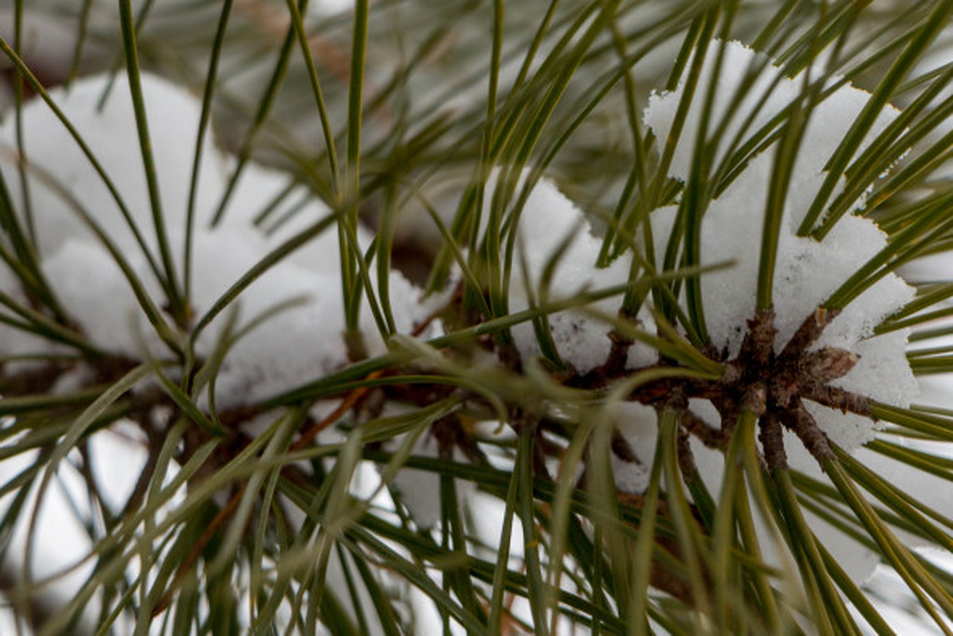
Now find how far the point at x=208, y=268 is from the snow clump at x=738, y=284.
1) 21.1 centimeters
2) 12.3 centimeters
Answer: 2
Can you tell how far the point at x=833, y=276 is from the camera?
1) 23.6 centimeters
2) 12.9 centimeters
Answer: 1
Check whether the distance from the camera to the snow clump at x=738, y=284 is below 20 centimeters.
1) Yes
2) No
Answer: 2
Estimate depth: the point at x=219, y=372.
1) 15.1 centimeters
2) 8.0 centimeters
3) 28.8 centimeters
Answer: 3
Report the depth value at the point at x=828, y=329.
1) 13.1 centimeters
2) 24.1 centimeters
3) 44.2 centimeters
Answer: 2
